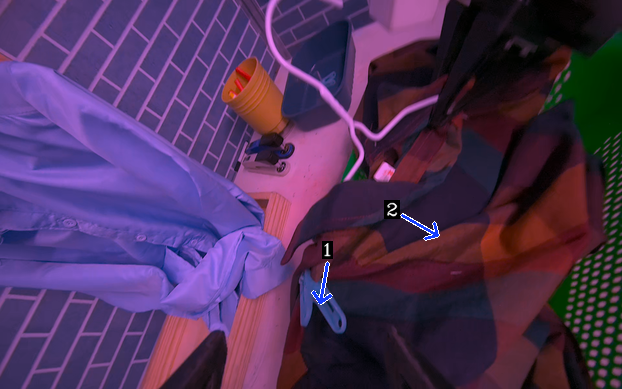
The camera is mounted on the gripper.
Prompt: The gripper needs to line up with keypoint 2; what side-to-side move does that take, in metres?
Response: Right 0.111 metres

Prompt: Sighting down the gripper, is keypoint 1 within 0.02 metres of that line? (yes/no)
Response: No

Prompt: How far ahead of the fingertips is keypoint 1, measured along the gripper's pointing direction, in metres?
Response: 0.047 metres

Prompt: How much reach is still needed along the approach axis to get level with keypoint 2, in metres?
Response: 0.089 metres

